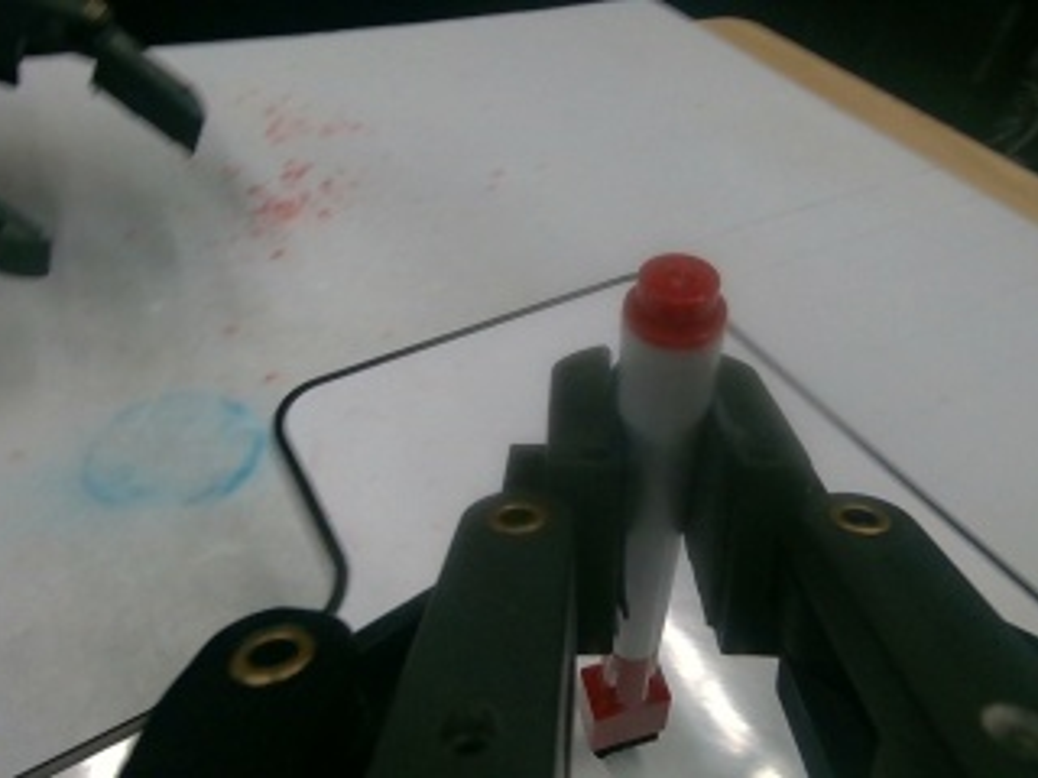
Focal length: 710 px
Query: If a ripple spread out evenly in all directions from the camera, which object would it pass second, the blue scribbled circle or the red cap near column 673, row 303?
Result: the blue scribbled circle
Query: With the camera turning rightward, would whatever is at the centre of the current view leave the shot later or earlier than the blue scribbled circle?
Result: later
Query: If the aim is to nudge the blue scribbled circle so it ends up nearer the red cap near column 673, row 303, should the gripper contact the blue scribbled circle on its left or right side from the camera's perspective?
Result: left
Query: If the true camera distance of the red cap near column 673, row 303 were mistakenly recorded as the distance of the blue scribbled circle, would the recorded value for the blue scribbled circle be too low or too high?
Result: too low
